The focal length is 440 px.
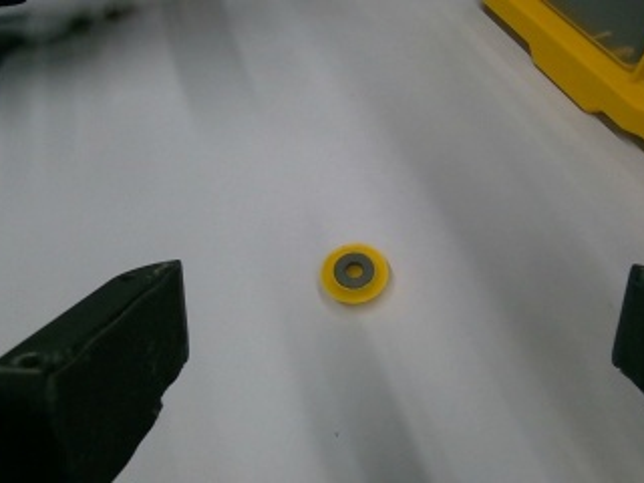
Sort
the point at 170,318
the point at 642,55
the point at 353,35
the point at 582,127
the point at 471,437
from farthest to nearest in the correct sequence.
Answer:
the point at 353,35, the point at 582,127, the point at 642,55, the point at 471,437, the point at 170,318

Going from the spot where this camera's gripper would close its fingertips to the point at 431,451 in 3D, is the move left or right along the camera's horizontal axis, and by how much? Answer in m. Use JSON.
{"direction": "right", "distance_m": 0.022}

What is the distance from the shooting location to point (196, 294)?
202 mm

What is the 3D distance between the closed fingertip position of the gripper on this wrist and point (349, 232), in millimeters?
99

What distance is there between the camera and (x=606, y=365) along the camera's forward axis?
16.3 cm

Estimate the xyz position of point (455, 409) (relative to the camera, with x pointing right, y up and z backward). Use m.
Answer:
(0.051, -0.064, -0.162)

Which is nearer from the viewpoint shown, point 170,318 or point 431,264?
point 170,318

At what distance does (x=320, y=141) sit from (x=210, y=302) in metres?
0.106

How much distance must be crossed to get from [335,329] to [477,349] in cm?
5.9

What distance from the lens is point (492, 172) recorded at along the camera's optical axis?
220mm

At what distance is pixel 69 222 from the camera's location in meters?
0.235

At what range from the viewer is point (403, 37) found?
0.942ft

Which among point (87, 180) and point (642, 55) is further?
point (87, 180)

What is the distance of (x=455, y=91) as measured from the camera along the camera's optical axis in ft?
0.833

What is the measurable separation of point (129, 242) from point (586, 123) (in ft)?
0.818

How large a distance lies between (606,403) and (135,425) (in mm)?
163

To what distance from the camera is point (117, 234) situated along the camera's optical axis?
0.226 metres

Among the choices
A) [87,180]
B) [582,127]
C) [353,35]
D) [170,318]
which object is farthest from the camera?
[353,35]

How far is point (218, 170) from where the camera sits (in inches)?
9.51

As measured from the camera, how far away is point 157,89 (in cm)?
28.4

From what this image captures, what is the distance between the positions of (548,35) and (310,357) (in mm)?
221

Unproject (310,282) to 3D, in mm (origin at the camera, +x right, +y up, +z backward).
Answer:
(-5, -19, -198)

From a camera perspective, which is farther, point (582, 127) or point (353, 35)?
point (353, 35)

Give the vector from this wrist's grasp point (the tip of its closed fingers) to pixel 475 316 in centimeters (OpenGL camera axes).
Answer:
(4.8, -2.5, -6.9)

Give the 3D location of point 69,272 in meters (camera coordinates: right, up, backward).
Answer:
(-0.120, -0.015, -0.218)

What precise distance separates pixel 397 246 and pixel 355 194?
0.037 m

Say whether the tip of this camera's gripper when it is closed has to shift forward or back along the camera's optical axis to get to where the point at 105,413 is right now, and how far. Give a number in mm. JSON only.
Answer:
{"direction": "back", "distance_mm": 44}
